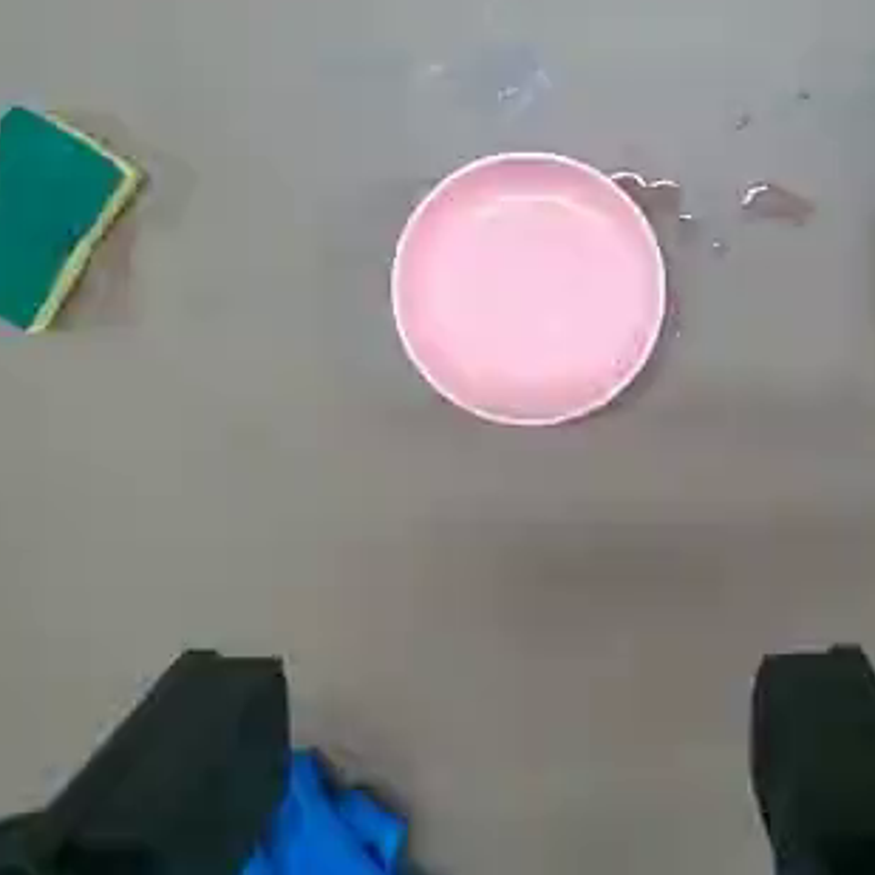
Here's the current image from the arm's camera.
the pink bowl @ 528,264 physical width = 5.4 in
